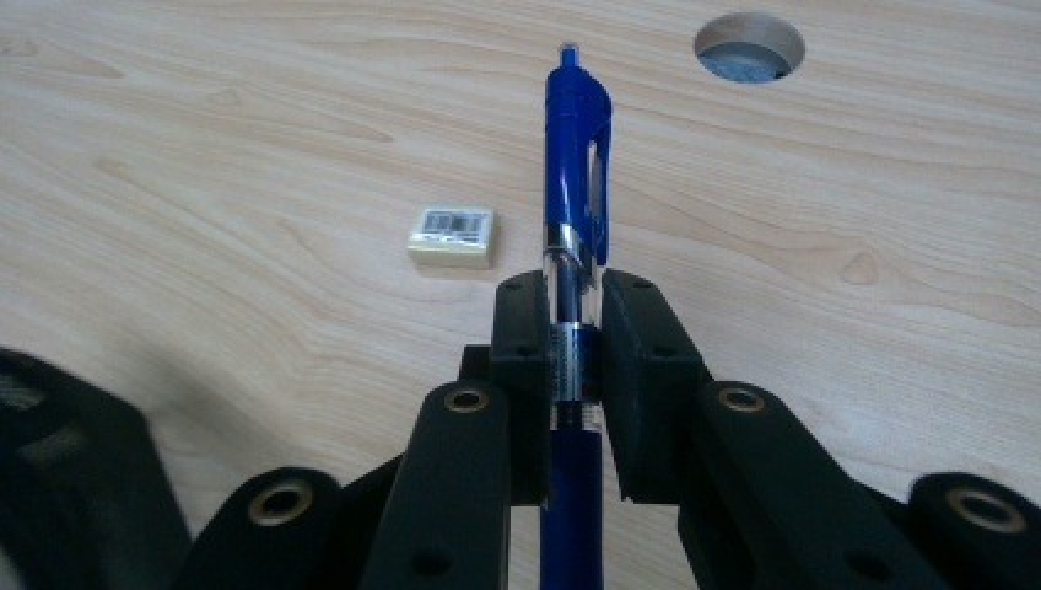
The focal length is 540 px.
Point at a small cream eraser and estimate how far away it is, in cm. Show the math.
Pixel: (452, 232)
Endpoints: (411, 237), (492, 237)
Span in pixels = 492 − 411 = 81 px
True span ≈ 3.2 cm
Distance = focal length × true span ÷ span in pixels = 540 × 3.2 ÷ 81 = 21.3 cm
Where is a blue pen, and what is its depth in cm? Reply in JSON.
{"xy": [575, 458], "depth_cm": 9.3}
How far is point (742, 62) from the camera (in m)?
0.261
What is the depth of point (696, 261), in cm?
20.3
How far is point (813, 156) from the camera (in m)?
0.219
